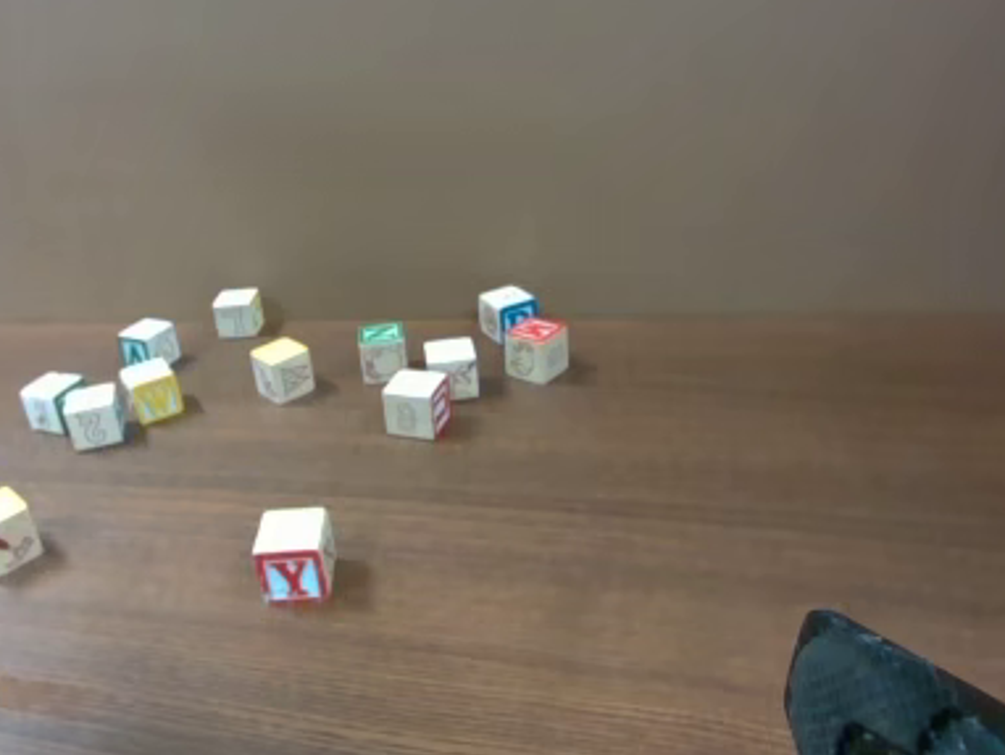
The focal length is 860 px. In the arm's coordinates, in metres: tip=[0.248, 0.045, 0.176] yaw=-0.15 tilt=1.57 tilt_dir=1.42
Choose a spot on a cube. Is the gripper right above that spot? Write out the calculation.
Cube: pixel (295, 532)
Where the gripper would land: below the image
Error right in the image ~ -0.058 m
Error up in the image ~ 0.240 m
Image right, in the arm's axes = (cos(yaw), sin(yaw)) = (cos(-0.15), sin(-0.15)) = (0.989, -0.149)
Image up, in the arm's axes = (-sin(yaw), cos(yaw)) = (0.149, 0.989)
Move = error right * image right + error up * image up = -0.058 * (0.989, -0.149) + 0.240 * (0.149, 0.989) = (-0.022, 0.246) m
Goal = tip + move = (0.248, 0.045) + (-0.022, 0.246) = (0.226, 0.291) m
Distance to move = sqrt((-0.022)**2 + 0.246**2) = 0.247 m
Lined up (within 0.02 m)? 0.247 >= 0.02, so no
